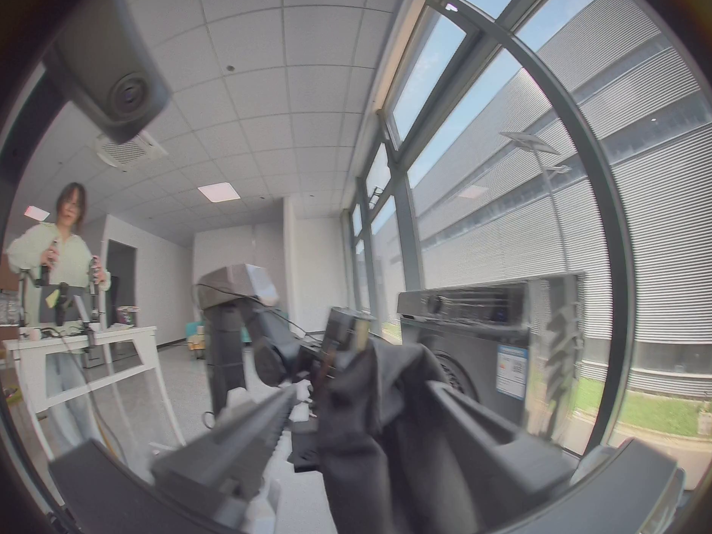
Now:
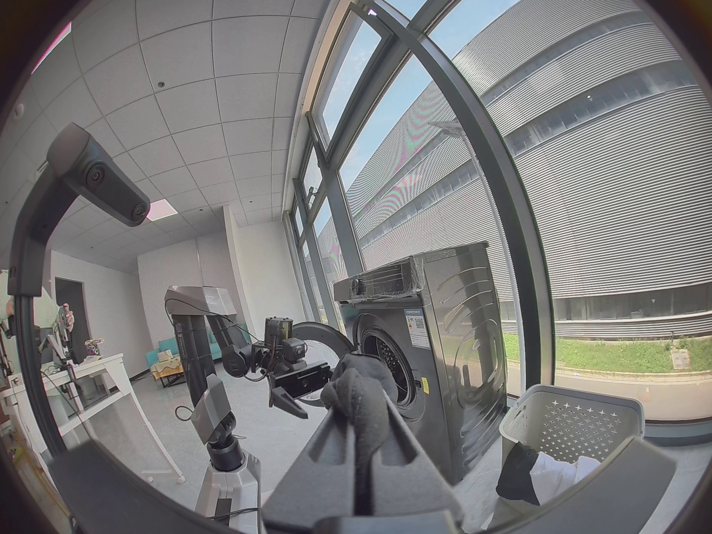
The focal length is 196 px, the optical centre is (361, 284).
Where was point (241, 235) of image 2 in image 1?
[298, 227]
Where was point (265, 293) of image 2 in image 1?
[313, 287]
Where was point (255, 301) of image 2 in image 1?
[302, 295]
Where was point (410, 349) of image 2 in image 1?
[490, 393]
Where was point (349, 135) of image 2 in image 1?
[423, 135]
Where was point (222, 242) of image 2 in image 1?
[279, 231]
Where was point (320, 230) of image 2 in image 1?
[376, 232]
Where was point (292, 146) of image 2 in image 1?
[359, 144]
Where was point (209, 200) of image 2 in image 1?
[271, 189]
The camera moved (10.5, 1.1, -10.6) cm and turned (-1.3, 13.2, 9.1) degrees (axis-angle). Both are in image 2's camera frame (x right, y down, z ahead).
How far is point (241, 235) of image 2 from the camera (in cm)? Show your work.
Match in image 1: (298, 227)
Lens distortion: too large to triangulate
Depth by eye ≈ 447.0 cm
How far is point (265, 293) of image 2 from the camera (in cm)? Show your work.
Match in image 1: (313, 287)
Lens distortion: small
Corrected for the turn = (313, 287) rotated by (1.3, -13.2, -9.1) degrees = (262, 295)
Parallax in x = 262 - 265 = -3 px, too small to triangulate
Depth by eye ≈ 448.9 cm
